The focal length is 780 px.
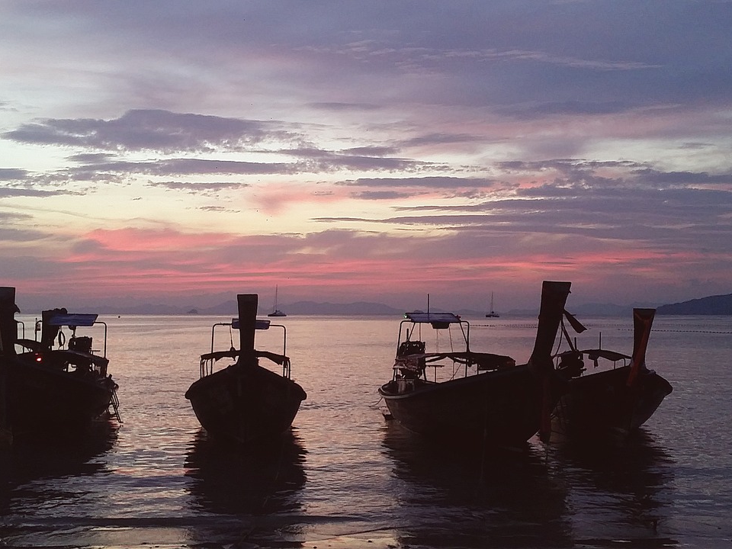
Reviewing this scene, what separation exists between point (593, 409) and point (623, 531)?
11.1 meters

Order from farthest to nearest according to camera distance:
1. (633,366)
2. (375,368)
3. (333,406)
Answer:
(375,368), (333,406), (633,366)

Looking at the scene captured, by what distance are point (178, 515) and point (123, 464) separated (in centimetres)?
607

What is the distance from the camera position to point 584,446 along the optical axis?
23.9 metres

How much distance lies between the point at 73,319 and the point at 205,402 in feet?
29.6

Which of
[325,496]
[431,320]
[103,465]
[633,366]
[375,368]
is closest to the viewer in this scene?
[325,496]

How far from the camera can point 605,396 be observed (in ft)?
80.6

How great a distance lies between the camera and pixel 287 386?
2301cm

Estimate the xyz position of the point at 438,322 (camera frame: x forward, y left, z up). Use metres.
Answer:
(28.56, -2.63, -1.74)

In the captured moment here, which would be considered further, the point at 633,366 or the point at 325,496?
the point at 633,366

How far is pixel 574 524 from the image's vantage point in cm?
1438

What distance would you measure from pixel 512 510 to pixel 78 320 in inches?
764

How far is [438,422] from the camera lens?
73.9ft

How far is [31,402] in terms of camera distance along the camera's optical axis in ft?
73.5

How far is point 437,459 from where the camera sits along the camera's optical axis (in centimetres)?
2128

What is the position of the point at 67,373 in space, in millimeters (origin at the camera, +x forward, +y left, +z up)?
(23479, 9125, -3025)

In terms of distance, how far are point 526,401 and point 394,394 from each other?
229 inches

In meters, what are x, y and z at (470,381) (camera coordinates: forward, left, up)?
(20.65, -2.74, -2.81)

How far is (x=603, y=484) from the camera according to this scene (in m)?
18.4

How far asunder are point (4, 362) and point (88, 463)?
4121 mm

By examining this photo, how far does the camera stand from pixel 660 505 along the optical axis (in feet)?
53.6

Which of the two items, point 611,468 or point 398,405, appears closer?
point 611,468

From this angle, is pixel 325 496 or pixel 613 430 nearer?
pixel 325 496
